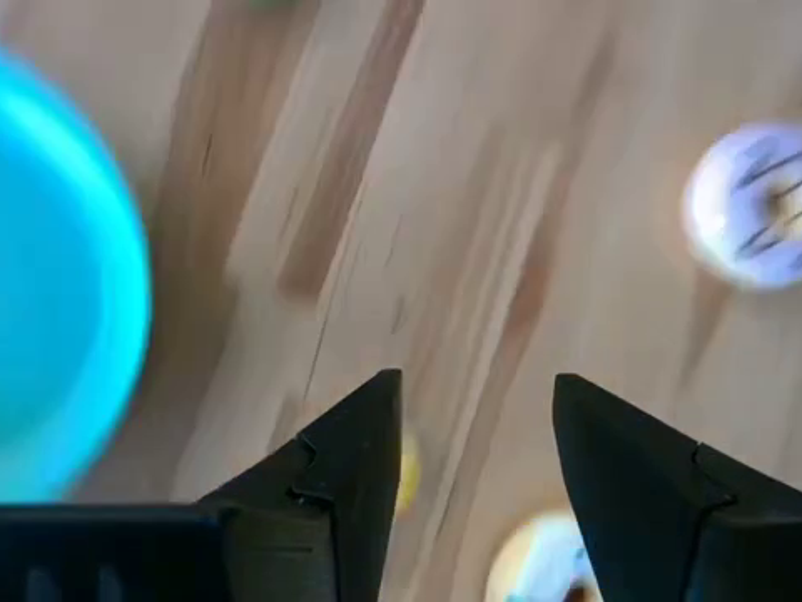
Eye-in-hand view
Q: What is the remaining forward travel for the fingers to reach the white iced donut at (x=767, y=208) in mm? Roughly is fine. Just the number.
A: 175
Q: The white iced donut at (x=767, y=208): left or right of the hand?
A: right
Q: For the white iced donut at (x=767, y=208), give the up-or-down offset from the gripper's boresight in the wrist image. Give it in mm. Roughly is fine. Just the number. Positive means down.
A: -9
